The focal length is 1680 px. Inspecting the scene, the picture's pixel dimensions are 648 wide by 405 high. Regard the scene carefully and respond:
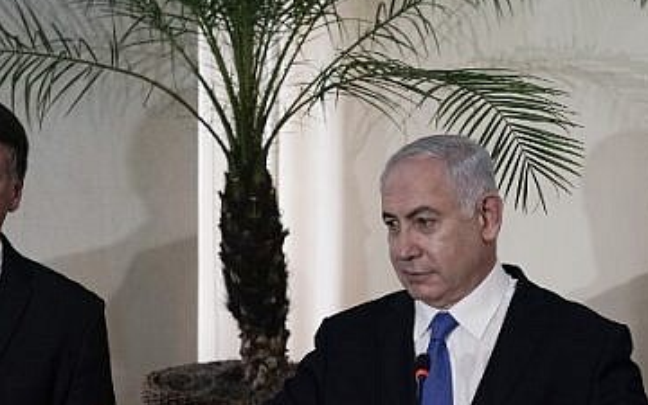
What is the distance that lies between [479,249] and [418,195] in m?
0.16

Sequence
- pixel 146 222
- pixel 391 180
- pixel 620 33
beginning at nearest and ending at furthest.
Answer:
pixel 391 180 → pixel 620 33 → pixel 146 222

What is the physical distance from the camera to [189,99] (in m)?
6.06

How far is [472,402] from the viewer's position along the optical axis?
2.93 m

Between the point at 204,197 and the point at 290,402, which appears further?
the point at 204,197

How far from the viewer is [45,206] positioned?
586 centimetres

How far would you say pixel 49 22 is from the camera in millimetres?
5727

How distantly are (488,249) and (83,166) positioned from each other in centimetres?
311

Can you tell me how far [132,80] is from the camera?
19.6ft

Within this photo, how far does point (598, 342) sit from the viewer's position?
300 cm

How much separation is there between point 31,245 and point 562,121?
6.44 ft

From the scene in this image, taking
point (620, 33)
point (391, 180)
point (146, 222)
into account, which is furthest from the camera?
point (146, 222)

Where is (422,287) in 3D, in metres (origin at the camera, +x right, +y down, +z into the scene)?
(0.17, 0.15, 3.00)

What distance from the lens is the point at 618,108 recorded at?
5.14 meters

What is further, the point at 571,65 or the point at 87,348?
the point at 571,65

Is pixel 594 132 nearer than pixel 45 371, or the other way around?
pixel 45 371

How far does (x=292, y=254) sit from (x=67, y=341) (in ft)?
11.5

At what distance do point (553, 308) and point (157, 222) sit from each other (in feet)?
10.7

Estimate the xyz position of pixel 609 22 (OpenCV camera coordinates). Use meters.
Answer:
(0.87, -0.55, 5.19)

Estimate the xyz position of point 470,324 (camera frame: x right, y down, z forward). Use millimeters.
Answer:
(264, 220, 3029)

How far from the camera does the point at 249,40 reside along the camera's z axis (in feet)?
15.9

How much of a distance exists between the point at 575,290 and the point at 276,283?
1023mm

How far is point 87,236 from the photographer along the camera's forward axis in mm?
5954
